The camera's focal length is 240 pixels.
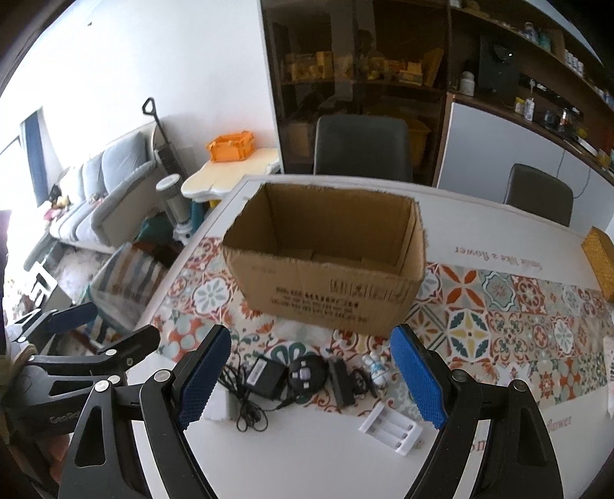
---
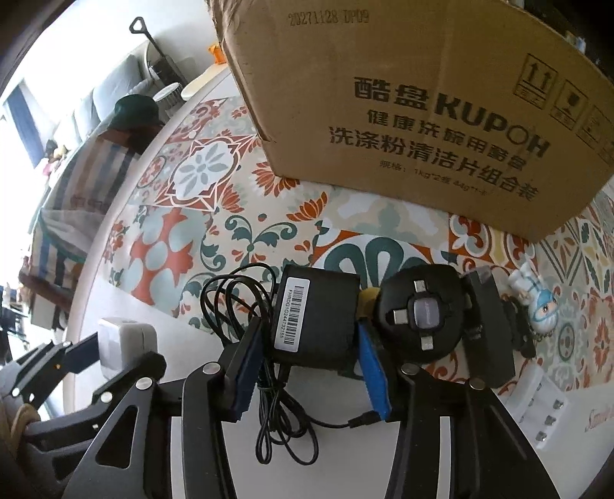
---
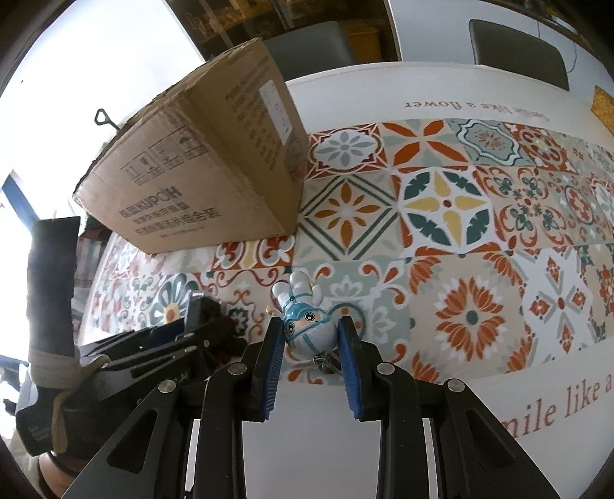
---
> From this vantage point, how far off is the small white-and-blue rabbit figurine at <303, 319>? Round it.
4 inches
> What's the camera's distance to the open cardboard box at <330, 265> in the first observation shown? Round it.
9 inches
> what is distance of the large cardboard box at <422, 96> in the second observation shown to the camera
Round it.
3 inches
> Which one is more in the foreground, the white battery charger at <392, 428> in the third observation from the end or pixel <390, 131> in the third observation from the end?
The white battery charger at <392, 428> in the third observation from the end
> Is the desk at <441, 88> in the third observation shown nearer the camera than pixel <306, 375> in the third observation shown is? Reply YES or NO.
NO
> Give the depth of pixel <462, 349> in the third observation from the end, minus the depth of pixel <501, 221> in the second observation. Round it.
7 inches
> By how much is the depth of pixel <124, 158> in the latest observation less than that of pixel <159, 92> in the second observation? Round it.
31 inches
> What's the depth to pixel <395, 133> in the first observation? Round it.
31 inches
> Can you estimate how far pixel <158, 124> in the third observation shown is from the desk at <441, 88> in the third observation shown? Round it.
16 inches
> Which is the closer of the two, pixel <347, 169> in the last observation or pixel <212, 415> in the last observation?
Pixel <212, 415> in the last observation
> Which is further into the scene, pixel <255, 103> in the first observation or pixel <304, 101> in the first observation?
Pixel <255, 103> in the first observation
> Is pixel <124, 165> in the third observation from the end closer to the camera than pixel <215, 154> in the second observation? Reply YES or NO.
NO
